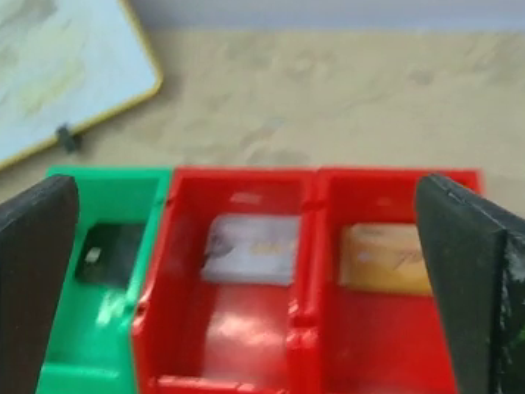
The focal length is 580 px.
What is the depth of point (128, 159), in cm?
60.3
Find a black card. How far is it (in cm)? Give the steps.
Pixel: (111, 246)
Edge pixels: (100, 284), (117, 224)
Size in the image = √((117 - 100)² + (284 - 224)²) = 62 px
Physical size ≈ 5.7 cm
Distance = focal length · physical size / size in the image = 580 · 5.7 / 62 = 53.3 cm
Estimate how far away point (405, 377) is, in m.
0.41
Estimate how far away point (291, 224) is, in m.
0.49
